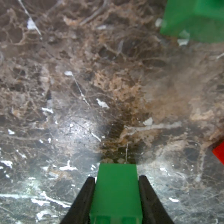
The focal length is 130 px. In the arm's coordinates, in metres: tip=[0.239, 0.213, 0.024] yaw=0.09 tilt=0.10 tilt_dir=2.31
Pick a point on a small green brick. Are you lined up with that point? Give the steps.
Small green brick: pixel (116, 194)
Where the gripper would land: (117, 183)
Error right in the picture ≈ -0.001 m
Error up in the picture ≈ 0.003 m
Picture right, in the arm's axes = (cos(yaw), sin(yaw)) = (cos(0.09), sin(0.09)) = (0.996, 0.090)
Picture up, in the arm's axes = (-sin(yaw), cos(yaw)) = (-0.090, 0.996)
Move = error right × picture right + error up × picture up = -0.001 × (0.996, 0.090) + 0.003 × (-0.090, 0.996) = (-0.001, 0.003) m
Target = tip + move = (0.239, 0.213) + (-0.001, 0.003) = (0.238, 0.216) m
Length of the move = √((-0.001)² + 0.003²) = 0.003 m
Lined up (within 0.02 m)? 0.003 < 0.02, so yes
